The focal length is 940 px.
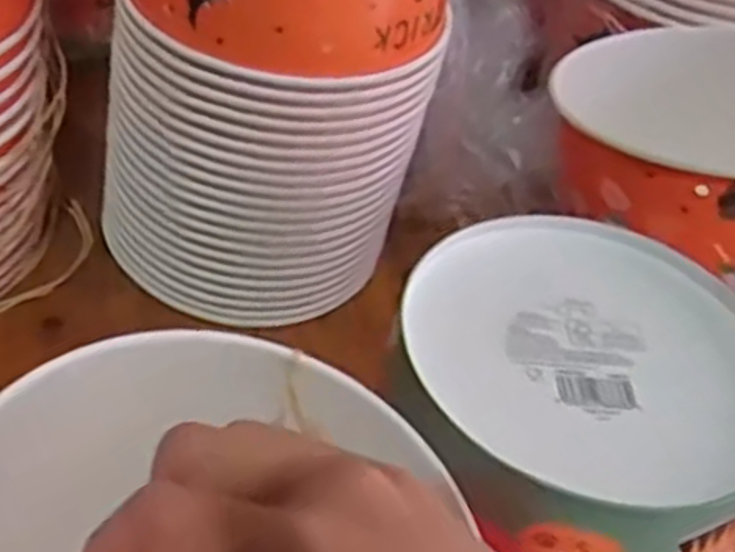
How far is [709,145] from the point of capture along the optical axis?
0.59m

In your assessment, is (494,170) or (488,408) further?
(494,170)

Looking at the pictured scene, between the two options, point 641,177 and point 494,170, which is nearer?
point 641,177

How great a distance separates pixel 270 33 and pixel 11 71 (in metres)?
0.13

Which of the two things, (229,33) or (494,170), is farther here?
(494,170)

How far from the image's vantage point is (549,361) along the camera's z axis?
1.189 ft

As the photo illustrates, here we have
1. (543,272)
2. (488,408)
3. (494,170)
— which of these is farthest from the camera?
(494,170)

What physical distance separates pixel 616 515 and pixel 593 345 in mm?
71

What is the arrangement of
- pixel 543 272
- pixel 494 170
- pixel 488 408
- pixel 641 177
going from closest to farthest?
1. pixel 488 408
2. pixel 543 272
3. pixel 641 177
4. pixel 494 170

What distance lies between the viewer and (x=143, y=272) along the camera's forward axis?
508 mm

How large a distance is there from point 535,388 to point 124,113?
0.25m

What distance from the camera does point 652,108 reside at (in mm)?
590

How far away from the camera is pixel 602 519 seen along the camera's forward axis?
1.042 ft

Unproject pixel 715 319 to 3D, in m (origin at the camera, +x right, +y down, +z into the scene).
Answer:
(0.126, 0.014, 0.387)

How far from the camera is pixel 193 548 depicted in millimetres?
223

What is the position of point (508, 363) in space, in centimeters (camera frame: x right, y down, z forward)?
(4.8, 3.0, 35.8)

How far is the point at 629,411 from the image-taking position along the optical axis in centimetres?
35.0

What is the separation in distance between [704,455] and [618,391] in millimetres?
33

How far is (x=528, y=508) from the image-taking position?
323 millimetres

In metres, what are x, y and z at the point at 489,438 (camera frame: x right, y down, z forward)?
(0.037, 0.051, 0.323)

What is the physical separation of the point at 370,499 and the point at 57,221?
14.02 inches

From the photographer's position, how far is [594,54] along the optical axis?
0.58 metres

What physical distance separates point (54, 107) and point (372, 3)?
18.7 cm
